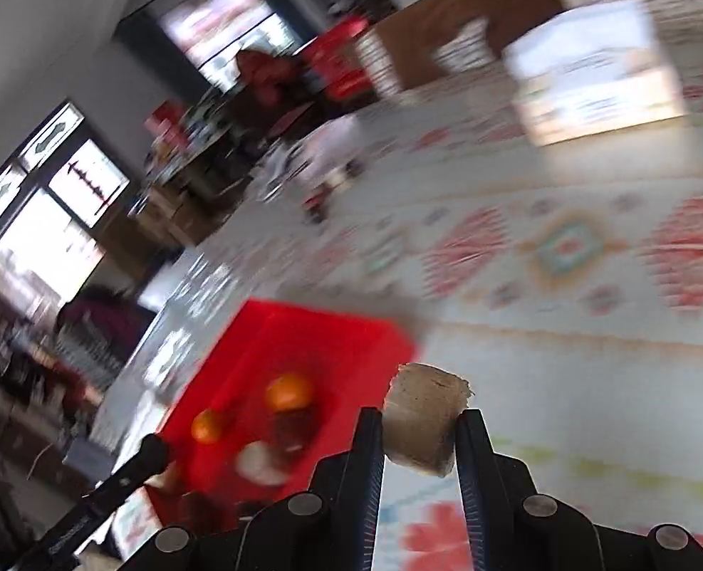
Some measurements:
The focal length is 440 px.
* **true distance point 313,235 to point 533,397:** 39.4 cm.
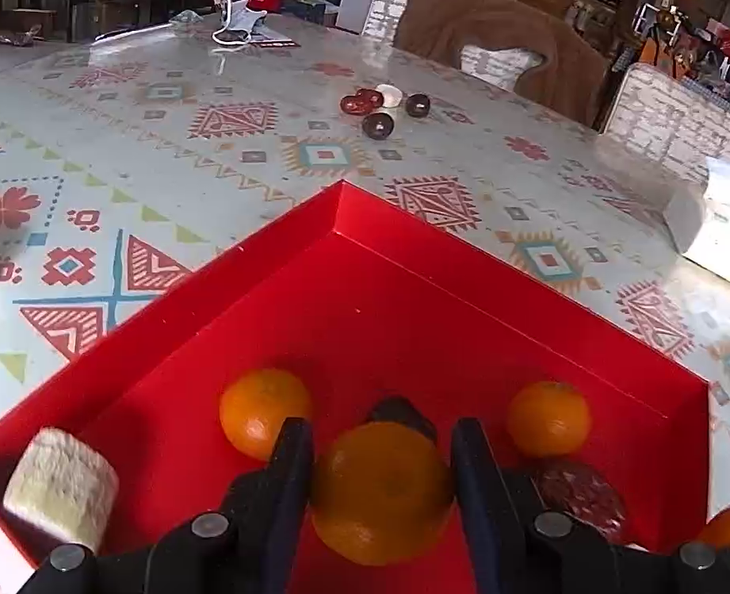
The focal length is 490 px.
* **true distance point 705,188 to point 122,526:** 50.9 cm.
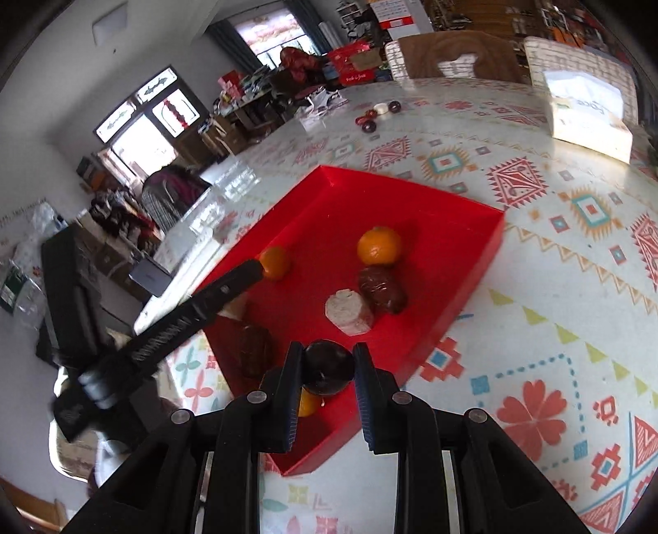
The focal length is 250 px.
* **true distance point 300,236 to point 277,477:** 24.6 cm.
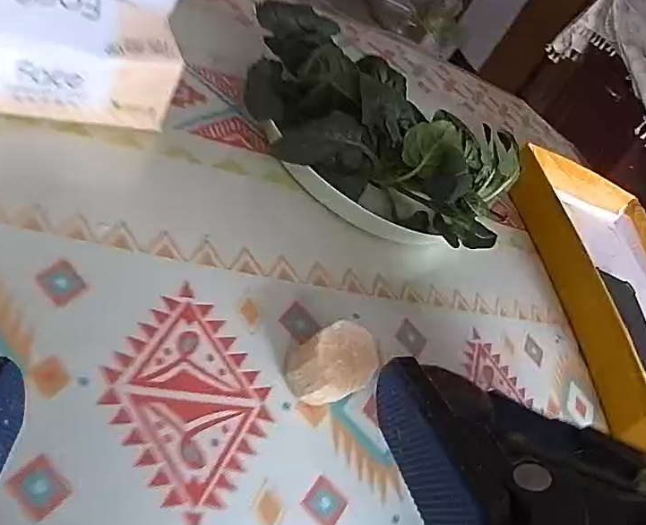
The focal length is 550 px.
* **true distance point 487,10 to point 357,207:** 301.9 cm.
